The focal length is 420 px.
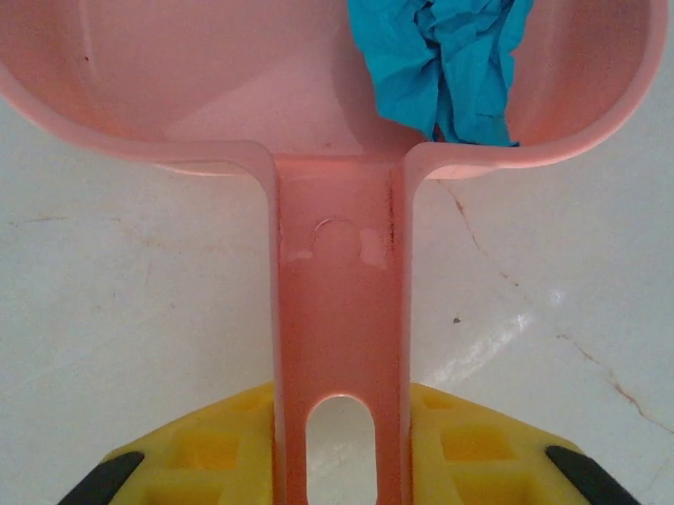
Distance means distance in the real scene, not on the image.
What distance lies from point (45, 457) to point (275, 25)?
0.13 metres

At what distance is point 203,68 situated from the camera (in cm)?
10.4

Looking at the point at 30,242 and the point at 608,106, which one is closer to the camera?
the point at 608,106

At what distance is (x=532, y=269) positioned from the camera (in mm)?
115

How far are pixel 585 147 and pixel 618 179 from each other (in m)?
0.05

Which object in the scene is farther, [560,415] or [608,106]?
[560,415]

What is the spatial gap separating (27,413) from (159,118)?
8.3cm

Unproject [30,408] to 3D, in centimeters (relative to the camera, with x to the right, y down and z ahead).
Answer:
(-7.9, 4.0, 10.5)

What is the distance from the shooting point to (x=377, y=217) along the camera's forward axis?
0.262ft

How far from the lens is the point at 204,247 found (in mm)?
106

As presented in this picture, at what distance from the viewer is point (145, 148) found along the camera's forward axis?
7.0cm

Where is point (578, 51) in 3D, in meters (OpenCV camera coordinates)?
(0.058, -0.048, 0.098)

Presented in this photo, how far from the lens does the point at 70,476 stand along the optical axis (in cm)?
10.7

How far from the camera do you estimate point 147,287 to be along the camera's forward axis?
0.347 ft

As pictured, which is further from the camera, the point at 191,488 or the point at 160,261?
the point at 160,261

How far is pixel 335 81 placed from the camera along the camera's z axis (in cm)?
10.7

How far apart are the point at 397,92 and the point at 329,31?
0.03 meters
